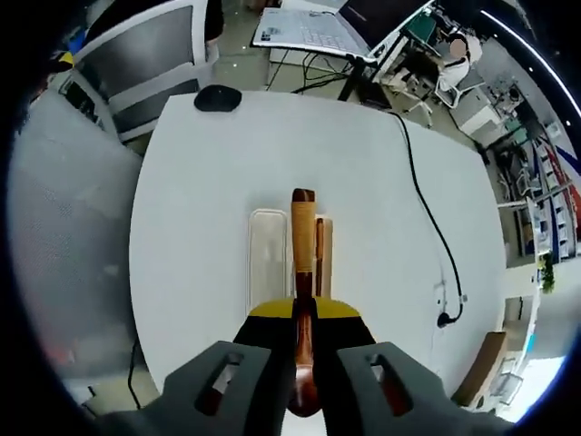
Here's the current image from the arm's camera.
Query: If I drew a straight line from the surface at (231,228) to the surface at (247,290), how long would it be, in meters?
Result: 0.092 m or so.
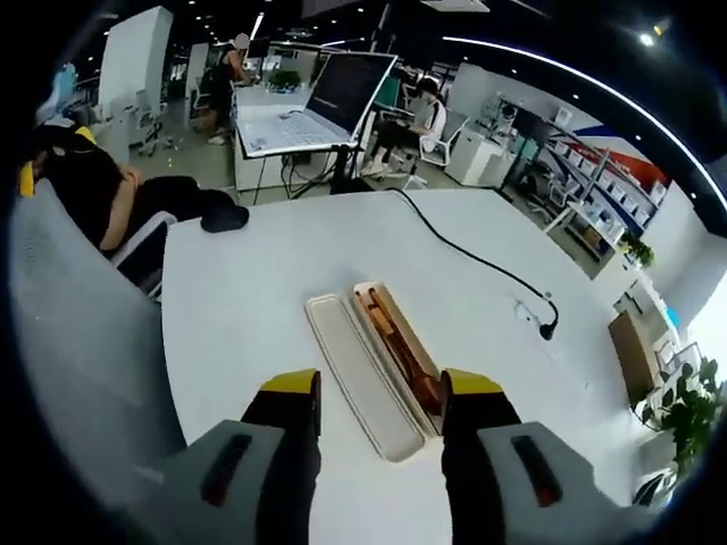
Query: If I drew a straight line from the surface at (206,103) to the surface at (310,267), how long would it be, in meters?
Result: 4.066 m or so.
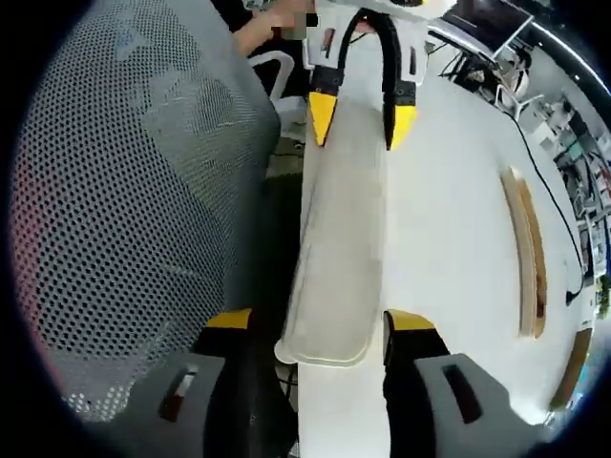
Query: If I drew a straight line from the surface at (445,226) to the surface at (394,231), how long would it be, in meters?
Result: 0.055 m or so.
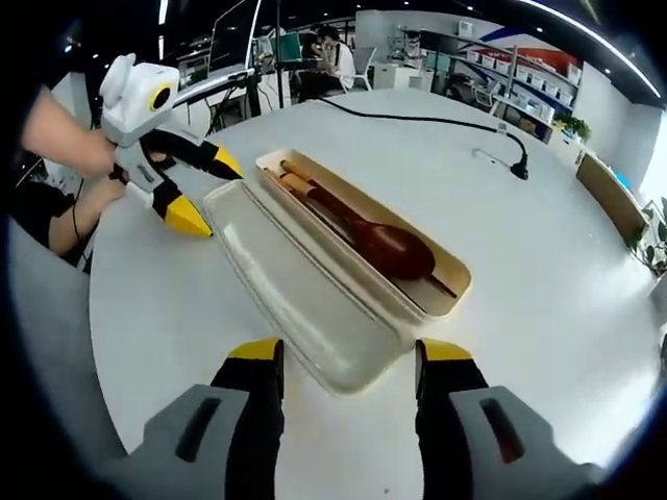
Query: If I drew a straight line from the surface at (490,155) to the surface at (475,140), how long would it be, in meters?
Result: 0.075 m or so.
